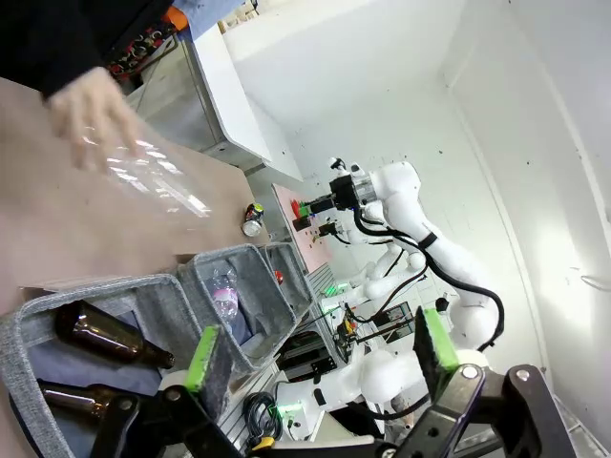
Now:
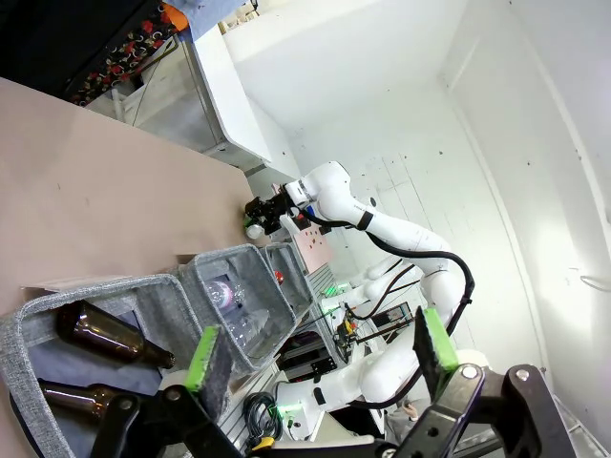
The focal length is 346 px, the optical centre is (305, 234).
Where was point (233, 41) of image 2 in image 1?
[232, 40]
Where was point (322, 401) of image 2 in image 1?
[322, 401]
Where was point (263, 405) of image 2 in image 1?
[262, 404]
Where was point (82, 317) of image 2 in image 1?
[81, 317]
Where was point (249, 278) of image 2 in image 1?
[249, 277]
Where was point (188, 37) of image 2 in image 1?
[188, 36]
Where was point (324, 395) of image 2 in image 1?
[324, 395]
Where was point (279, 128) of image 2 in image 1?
[278, 127]
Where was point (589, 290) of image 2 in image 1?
[589, 289]
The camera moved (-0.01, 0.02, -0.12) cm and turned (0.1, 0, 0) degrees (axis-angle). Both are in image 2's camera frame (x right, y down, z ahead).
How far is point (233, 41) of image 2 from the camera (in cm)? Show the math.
In image 1: (232, 40)
Lens distortion: too large to triangulate
Estimated depth ≈ 195.1 cm
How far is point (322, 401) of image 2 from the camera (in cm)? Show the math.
In image 1: (322, 401)
Lens distortion: too large to triangulate
Estimated depth ≈ 97.8 cm
